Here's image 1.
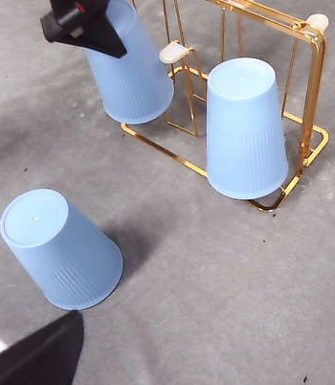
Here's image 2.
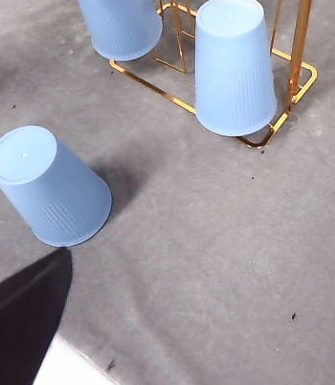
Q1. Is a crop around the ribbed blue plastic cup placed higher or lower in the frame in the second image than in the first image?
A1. Higher.

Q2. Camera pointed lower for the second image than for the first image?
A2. Yes.

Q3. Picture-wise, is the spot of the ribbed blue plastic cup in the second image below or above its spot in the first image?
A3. Above.

